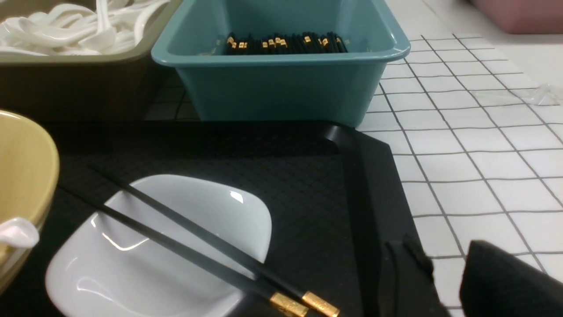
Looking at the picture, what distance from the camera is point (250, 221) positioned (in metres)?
0.278

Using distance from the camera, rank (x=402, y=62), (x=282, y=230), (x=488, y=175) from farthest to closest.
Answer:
1. (x=402, y=62)
2. (x=488, y=175)
3. (x=282, y=230)

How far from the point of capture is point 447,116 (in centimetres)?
45.5

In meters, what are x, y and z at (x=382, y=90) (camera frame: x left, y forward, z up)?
(-0.116, 0.503, 0.095)

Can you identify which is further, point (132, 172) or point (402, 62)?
point (402, 62)

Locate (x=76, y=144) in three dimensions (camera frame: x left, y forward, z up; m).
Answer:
(0.212, 0.399, 0.021)

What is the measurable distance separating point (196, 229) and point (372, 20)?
313 mm

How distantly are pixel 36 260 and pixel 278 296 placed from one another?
18.4cm

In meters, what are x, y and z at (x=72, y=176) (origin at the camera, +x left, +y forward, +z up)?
(0.197, 0.364, -0.010)

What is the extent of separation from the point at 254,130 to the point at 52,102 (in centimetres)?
20.5

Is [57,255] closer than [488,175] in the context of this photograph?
Yes

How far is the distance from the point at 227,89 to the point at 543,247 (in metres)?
0.301

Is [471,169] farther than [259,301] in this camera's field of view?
Yes

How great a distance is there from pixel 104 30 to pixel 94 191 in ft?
0.655

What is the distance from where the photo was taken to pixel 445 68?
0.549 meters

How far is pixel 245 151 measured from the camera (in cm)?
39.0

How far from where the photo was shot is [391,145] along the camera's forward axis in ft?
1.353

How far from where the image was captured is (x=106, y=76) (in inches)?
15.01

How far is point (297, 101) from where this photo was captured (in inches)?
15.89

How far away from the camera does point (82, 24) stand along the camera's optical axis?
1.621ft

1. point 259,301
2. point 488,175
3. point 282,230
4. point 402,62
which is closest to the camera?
point 259,301

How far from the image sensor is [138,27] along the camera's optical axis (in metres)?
0.447

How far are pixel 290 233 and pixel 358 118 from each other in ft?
0.574
